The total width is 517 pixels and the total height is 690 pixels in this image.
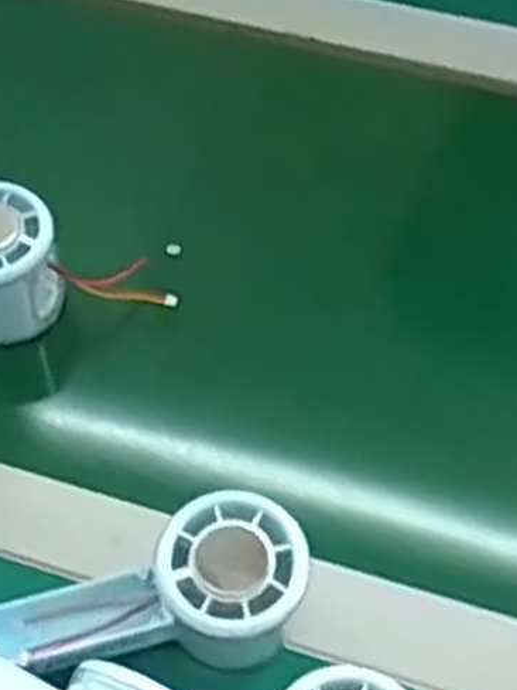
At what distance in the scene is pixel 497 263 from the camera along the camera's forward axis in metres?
1.172

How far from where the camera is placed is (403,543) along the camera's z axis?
3.983 ft

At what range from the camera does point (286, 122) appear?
1.341 meters

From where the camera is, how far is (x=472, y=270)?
3.915ft

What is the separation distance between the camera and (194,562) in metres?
0.403

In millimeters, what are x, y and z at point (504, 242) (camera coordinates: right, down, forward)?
(258, -106, 1164)

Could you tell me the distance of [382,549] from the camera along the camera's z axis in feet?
4.016

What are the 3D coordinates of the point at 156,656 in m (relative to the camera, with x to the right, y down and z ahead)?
(-0.042, 0.128, 0.432)

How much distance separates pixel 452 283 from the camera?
121.1 cm

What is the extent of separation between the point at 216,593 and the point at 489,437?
830 mm

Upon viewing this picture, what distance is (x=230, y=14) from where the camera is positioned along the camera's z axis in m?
0.655

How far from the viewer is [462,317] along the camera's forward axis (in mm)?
1206

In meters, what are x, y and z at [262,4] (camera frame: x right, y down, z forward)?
(0.001, -0.199, 0.650)
